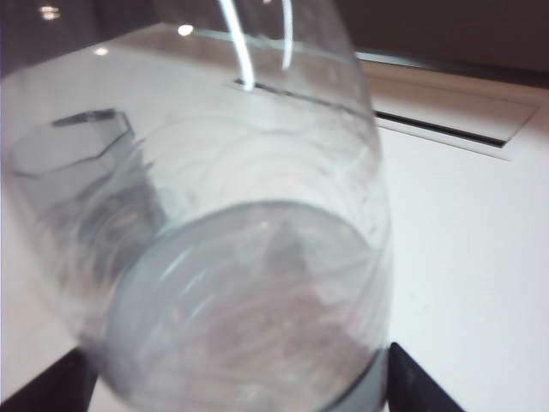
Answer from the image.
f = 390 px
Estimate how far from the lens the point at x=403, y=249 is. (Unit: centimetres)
I'd estimate 27 centimetres.

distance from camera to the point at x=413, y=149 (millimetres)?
Maybe 371 millimetres.

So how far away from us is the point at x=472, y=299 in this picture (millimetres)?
It's 232 millimetres away.

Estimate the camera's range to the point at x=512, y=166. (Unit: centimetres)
33 centimetres or so.

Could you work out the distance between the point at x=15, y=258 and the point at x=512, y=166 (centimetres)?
Just about 42 centimetres.

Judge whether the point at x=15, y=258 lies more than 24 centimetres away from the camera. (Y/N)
Y.

